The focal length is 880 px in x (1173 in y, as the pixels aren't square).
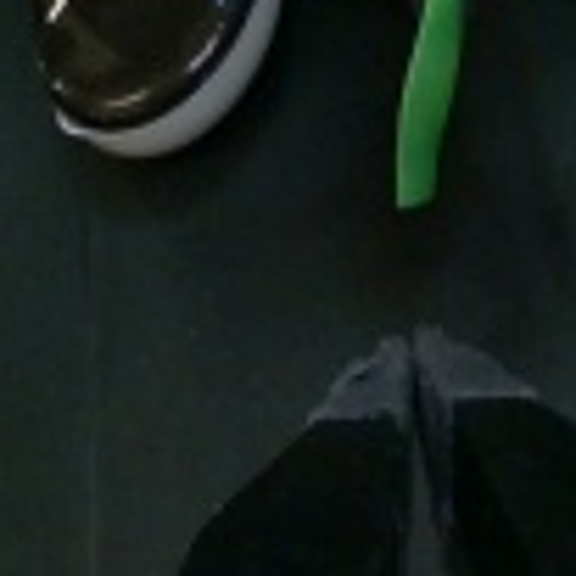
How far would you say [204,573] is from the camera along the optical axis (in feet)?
0.268

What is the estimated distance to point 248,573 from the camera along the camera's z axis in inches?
3.20

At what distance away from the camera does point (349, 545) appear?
8.5 centimetres

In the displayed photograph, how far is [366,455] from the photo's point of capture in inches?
4.00

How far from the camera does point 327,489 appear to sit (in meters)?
0.095
